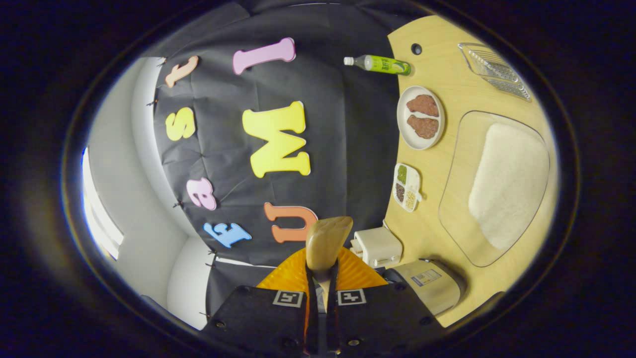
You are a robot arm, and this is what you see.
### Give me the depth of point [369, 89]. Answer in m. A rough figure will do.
0.51 metres

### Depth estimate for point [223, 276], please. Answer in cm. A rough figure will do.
84 centimetres

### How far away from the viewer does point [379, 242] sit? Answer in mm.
529 millimetres

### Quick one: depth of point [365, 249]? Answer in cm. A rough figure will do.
51 centimetres

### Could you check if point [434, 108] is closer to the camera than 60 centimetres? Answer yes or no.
Yes

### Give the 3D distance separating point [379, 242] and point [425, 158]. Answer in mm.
376 millimetres

